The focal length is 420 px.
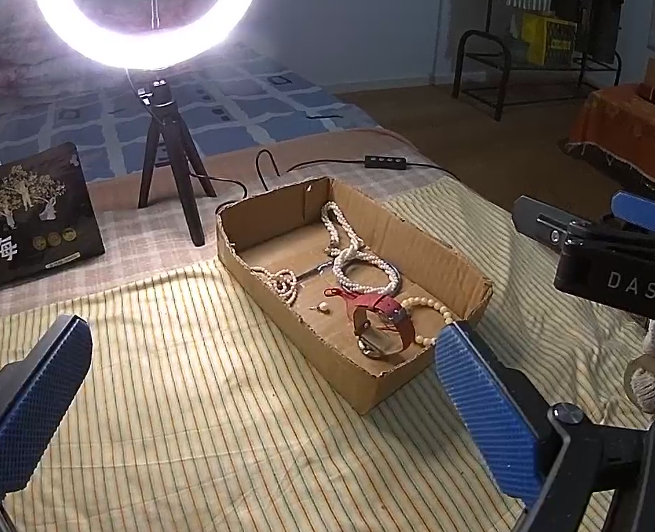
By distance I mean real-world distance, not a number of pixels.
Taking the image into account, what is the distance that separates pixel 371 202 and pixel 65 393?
432mm

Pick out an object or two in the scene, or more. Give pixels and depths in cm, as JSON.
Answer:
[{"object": "striped cloth", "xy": [190, 428], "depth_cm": 31.9}]

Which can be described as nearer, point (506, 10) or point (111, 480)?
point (111, 480)

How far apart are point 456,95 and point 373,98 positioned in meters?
0.465

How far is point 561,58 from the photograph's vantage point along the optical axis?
6.371 ft

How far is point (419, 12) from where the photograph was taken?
190.7 centimetres

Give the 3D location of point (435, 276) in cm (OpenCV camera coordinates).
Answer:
(11.6, 1.3, 44.4)

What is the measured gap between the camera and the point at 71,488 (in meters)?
0.256

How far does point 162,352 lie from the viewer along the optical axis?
0.375m

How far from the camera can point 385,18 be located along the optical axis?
1858 millimetres

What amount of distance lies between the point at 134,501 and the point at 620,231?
13.49 inches

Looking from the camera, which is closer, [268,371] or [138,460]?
[138,460]

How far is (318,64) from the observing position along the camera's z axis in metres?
1.871

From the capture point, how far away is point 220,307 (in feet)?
1.390

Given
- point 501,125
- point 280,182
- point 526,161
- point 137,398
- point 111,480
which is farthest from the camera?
point 501,125

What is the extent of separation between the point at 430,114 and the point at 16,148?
5.533 ft

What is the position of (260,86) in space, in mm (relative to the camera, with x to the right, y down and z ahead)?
(-173, -480, 1058)

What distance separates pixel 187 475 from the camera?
28.7cm
